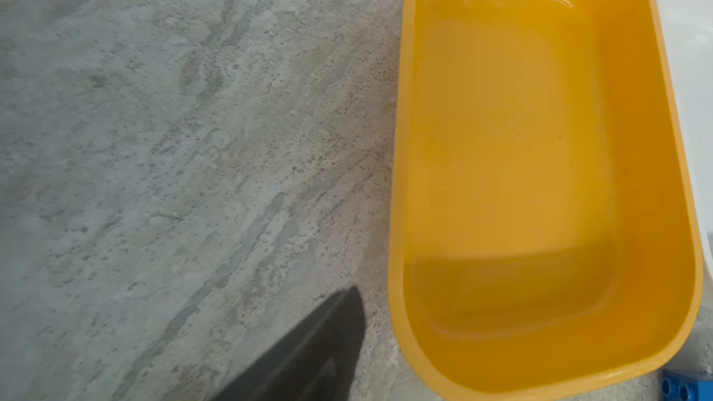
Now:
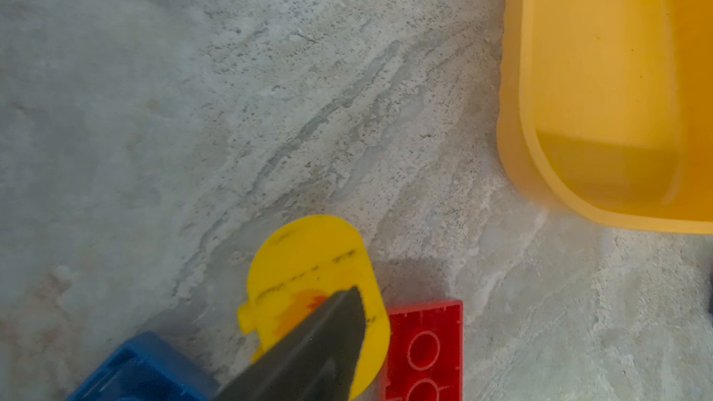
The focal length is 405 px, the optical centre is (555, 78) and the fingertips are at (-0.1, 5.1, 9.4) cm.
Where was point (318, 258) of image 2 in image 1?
out of view
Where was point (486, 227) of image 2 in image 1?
[394, 387]
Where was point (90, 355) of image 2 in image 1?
out of view
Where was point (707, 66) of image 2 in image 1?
[636, 149]
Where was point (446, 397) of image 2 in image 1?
out of view
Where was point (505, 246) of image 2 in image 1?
out of view
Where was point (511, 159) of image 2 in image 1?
[398, 332]
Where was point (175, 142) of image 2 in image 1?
[6, 385]
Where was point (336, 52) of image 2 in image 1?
[207, 225]
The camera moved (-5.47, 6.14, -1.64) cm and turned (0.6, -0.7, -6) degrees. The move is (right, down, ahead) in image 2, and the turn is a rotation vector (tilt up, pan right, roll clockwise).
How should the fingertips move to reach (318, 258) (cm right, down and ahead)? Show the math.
Match in image 1: out of view, so can't triangulate
Depth by eye ≈ 15.3 cm
Right of the camera ≈ -9.0 cm
Down from the camera ≈ 6.3 cm
From the fingertips = (right, down, depth) − fingertips = (-9.0, 6.3, 15.3) − (-0.1, 5.1, 9.4) = (-8.9, 1.2, 5.9) cm
Between the fingers? no
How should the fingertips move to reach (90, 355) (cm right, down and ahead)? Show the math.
Match in image 1: out of view, so can't triangulate
Depth by eye ≈ 14.0 cm
Right of the camera ≈ -16.2 cm
Down from the camera ≈ 9.0 cm
From the fingertips = (right, down, depth) − fingertips = (-16.2, 9.0, 14.0) − (-0.1, 5.1, 9.4) = (-16.1, 3.9, 4.6) cm
Between the fingers? no
